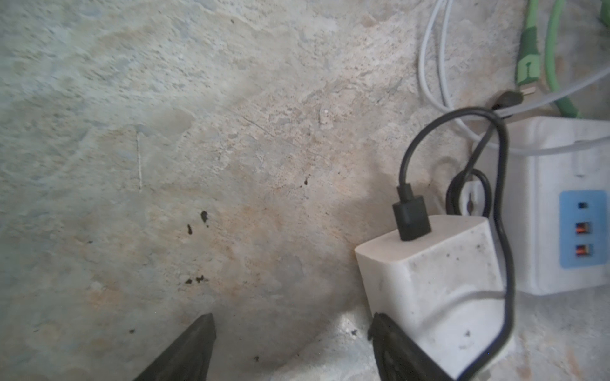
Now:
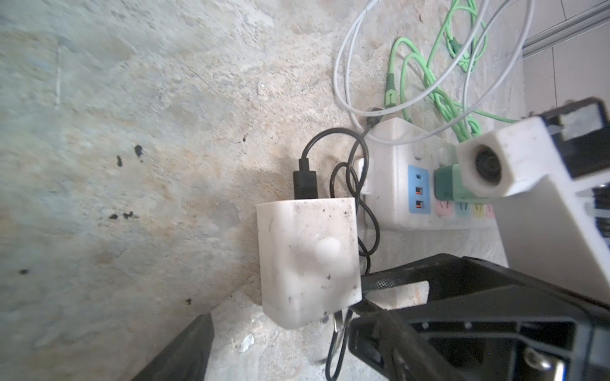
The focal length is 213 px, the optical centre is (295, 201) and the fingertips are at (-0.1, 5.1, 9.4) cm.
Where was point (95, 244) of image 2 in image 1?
[177, 307]
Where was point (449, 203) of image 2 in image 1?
out of view
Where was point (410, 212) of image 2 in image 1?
[563, 267]
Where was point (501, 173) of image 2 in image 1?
out of view
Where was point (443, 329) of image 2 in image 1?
out of view
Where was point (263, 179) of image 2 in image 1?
[329, 224]
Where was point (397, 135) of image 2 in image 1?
[540, 143]
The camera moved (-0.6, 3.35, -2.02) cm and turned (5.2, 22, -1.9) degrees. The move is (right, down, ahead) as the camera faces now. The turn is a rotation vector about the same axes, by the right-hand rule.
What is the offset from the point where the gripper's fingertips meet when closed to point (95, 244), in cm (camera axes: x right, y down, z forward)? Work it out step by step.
In image 1: (177, 307)
Lens distortion: small
With the camera's turn undone = (177, 307) rotated by (-5.2, -22, 1.9) degrees = (10, 376)
Shift in y = 376 - 244 = 132 px
Pixels from centre = 376 - 201 = 175 px
Depth = (focal length · move down - pixels from centre · move ahead) / shift = (213 · 3.35 - 175 · (-2.02)) / 132 = (713.55 - (-353.5)) / 132 = 1067.05 / 132 = 8.1 cm
Right of the camera = (x - centre x) · depth / focal length = (95 - 295) · 8.1 / 213 = -7.6 cm
Down from the camera = (y - centre y) · depth / focal length = (244 - 201) · 8.1 / 213 = 1.6 cm
Offset = (right, down, depth) - fingertips = (-7.6, 1.6, 8.1) - (-0.1, 5.1, 9.4) = (-7.5, -3.5, -1.3) cm
Is that point where the fingertips would close? no
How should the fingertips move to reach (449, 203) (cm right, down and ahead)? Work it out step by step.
In image 1: out of view, so can't triangulate
Depth ≈ 19.4 cm
Right of the camera = (x - centre x) · depth / focal length = (449 - 295) · 19.4 / 213 = 14.0 cm
Down from the camera = (y - centre y) · depth / focal length = (203 - 201) · 19.4 / 213 = 0.2 cm
Offset = (right, down, depth) - fingertips = (14.0, 0.2, 19.4) - (-0.1, 5.1, 9.4) = (14.1, -4.9, 10.0) cm
Is that point where the fingertips would close? no
